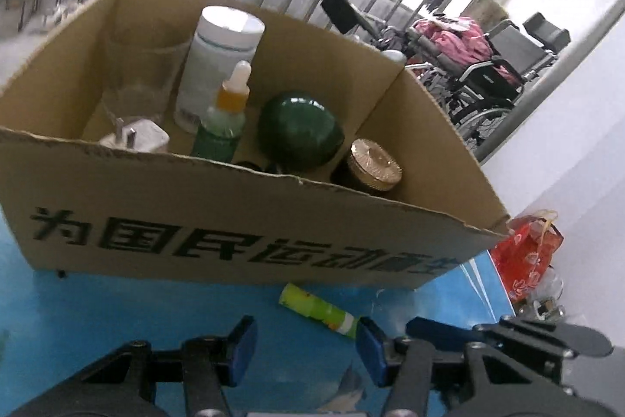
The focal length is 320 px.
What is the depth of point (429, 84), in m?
1.179
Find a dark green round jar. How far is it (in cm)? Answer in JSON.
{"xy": [299, 129], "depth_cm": 27.0}
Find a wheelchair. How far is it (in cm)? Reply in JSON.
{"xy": [498, 68], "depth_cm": 111.8}
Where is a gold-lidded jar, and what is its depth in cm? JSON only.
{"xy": [375, 165], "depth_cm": 29.3}
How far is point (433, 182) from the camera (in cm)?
27.9
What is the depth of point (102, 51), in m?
0.200
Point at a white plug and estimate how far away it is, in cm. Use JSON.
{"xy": [136, 138], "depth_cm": 17.7}
